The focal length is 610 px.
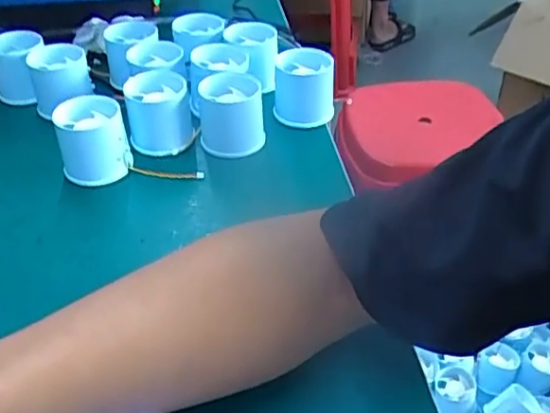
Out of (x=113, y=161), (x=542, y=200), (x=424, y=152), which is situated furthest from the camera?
(x=424, y=152)

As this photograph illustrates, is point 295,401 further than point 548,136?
Yes

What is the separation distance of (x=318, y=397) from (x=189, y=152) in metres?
0.258

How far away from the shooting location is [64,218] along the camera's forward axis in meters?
0.454

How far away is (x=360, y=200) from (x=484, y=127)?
1.070m

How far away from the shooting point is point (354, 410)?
32.0 centimetres

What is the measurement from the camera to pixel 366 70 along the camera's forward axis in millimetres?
2209

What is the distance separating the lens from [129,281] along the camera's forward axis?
0.287m

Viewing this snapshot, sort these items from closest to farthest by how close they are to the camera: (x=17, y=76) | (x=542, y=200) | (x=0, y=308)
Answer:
1. (x=542, y=200)
2. (x=0, y=308)
3. (x=17, y=76)

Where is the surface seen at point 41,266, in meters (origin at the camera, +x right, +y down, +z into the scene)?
(-0.161, 0.041, 0.416)

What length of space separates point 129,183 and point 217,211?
7.5 centimetres

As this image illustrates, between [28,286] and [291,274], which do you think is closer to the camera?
[291,274]

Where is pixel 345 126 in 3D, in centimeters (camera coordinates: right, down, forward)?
(11.7, -13.2, 100.3)

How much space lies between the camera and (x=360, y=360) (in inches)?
13.06

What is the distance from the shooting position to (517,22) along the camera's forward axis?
1.251 meters

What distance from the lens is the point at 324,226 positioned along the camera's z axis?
0.307 m

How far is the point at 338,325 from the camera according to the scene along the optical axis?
0.324 meters

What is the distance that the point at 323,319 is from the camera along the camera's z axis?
0.318m

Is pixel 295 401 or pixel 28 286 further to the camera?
pixel 28 286

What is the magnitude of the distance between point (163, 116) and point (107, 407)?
0.276m

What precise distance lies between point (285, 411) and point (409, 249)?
0.115 metres

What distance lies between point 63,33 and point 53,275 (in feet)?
1.144

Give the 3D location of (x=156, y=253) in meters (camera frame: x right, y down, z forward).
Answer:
(-0.084, 0.033, 0.428)
